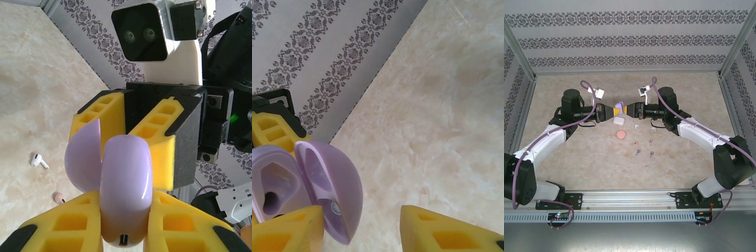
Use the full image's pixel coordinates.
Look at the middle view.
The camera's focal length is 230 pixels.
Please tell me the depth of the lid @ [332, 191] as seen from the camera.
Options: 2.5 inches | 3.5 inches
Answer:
3.5 inches
